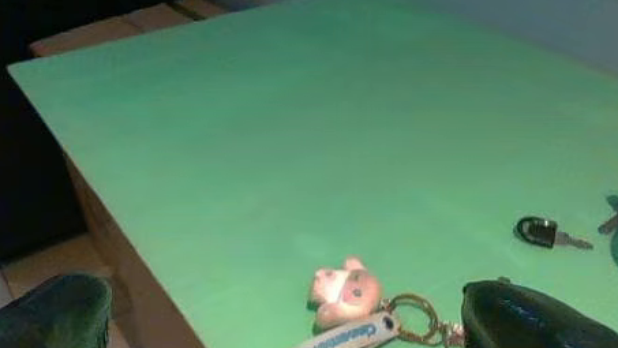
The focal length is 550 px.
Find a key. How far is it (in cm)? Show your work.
Position in the image: (542, 232)
Opposite edges: (516, 226), (589, 243)
Size in the image = sqrt((589 - 516)^2 + (243 - 226)^2) = 75 px
Real size: about 4.4 cm
Depth = focal length * real size / size in the image = 550 * 4.4 / 75 = 32.3 cm
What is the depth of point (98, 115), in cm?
45.2
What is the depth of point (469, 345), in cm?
10.0
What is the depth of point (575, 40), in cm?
50.4
